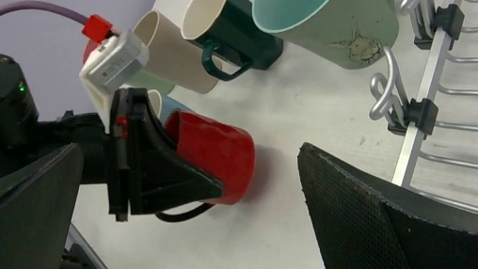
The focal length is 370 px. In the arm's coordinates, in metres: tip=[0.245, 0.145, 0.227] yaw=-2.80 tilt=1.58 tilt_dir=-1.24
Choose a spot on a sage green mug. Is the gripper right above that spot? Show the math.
Sage green mug: at (317, 11)
Going straight down, the gripper lands at: (432, 251)
Error right in the image ≈ 0.024 m, after correcting for the viewing angle (in raw pixels, the point is left of the landing spot)
Error up in the image ≈ 0.149 m
Image right, in the arm's axes = (cos(yaw), sin(yaw)) = (cos(-2.80), sin(-2.80)) = (-0.942, -0.335)
Image up, in the arm's axes = (-sin(yaw), cos(yaw)) = (0.335, -0.942)
Move = error right * image right + error up * image up = 0.024 * (-0.942, -0.335) + 0.149 * (0.335, -0.942) = (0.027, -0.148) m
Goal = tip + move = (0.245, 0.145) + (0.027, -0.148) = (0.272, -0.003) m
Distance to move = sqrt(0.027^2 + (-0.148)^2) = 0.150 m
Lined up (within 0.02 m)? 0.150 >= 0.02, so no
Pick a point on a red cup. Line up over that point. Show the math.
Red cup: at (220, 150)
Going straight down, the gripper lands at: (432, 251)
Error right in the image ≈ -0.119 m
Error up in the image ≈ 0.107 m
Image right, in the arm's axes = (cos(yaw), sin(yaw)) = (cos(-2.80), sin(-2.80)) = (-0.942, -0.335)
Image up, in the arm's axes = (-sin(yaw), cos(yaw)) = (0.335, -0.942)
Move = error right * image right + error up * image up = -0.119 * (-0.942, -0.335) + 0.107 * (0.335, -0.942) = (0.148, -0.061) m
Goal = tip + move = (0.245, 0.145) + (0.148, -0.061) = (0.393, 0.084) m
Distance to move = sqrt(0.148^2 + (-0.061)^2) = 0.160 m
Lined up already (within 0.02 m)? 0.160 >= 0.02, so no
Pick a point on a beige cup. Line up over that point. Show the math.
Beige cup: at (175, 60)
Going straight down, the gripper lands at: (432, 251)
Error right in the image ≈ -0.188 m
Error up in the image ≈ 0.280 m
Image right, in the arm's axes = (cos(yaw), sin(yaw)) = (cos(-2.80), sin(-2.80)) = (-0.942, -0.335)
Image up, in the arm's axes = (-sin(yaw), cos(yaw)) = (0.335, -0.942)
Move = error right * image right + error up * image up = -0.188 * (-0.942, -0.335) + 0.280 * (0.335, -0.942) = (0.271, -0.201) m
Goal = tip + move = (0.245, 0.145) + (0.271, -0.201) = (0.516, -0.056) m
Distance to move = sqrt(0.271^2 + (-0.201)^2) = 0.337 m
Lined up already (within 0.02 m)? 0.337 >= 0.02, so no
